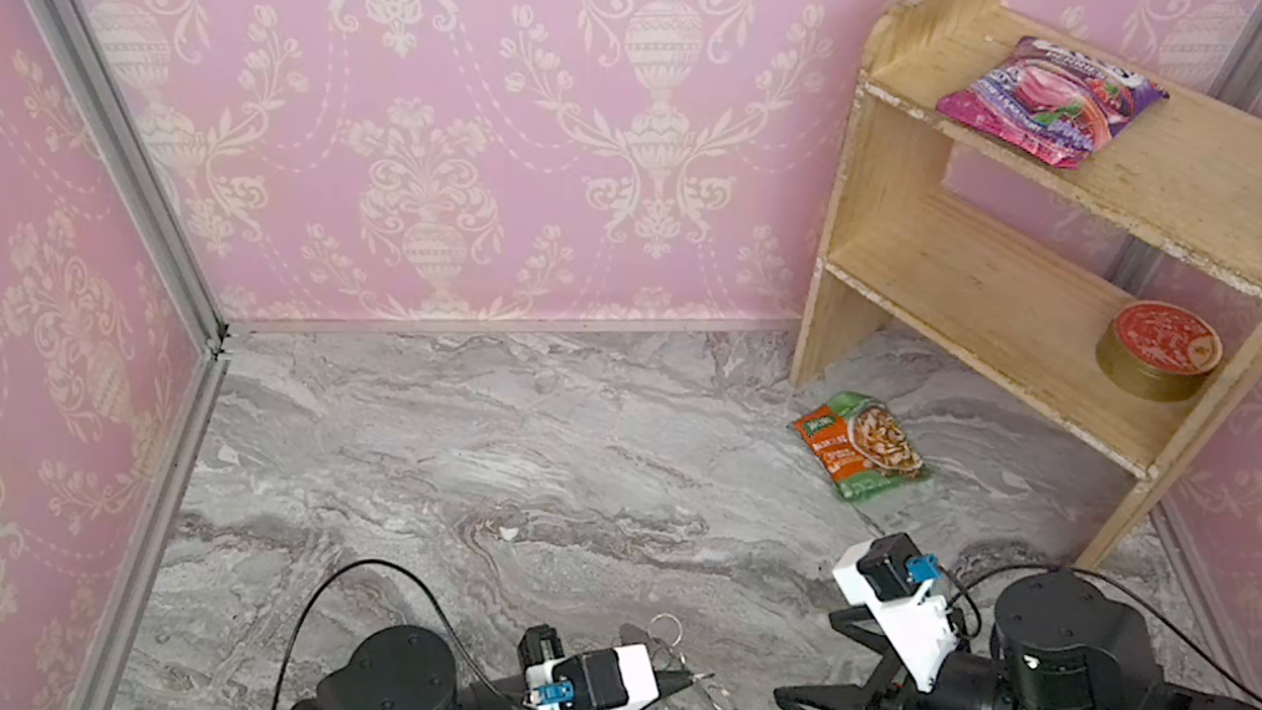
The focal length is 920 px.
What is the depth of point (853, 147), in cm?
90.4
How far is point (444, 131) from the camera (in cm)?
105.1
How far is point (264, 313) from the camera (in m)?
1.263
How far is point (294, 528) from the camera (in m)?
1.038
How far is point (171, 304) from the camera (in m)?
1.194
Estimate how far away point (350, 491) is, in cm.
107.2
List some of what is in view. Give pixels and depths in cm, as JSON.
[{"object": "red round tin", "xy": [1155, 353], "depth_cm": 86.3}, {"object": "pink snack bag", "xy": [1059, 105], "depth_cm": 76.1}, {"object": "green orange snack packet", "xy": [856, 442], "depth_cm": 110.3}, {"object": "wooden shelf", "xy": [1093, 250], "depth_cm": 118.8}]
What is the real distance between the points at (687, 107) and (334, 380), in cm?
55.1
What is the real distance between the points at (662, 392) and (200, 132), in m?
0.620
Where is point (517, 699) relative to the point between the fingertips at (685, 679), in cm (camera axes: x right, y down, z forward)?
-10.5, -0.4, -5.4
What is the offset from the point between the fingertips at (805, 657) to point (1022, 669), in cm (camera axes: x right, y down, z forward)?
8.1, -3.6, -16.5
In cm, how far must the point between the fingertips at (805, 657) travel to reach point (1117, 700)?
22.3
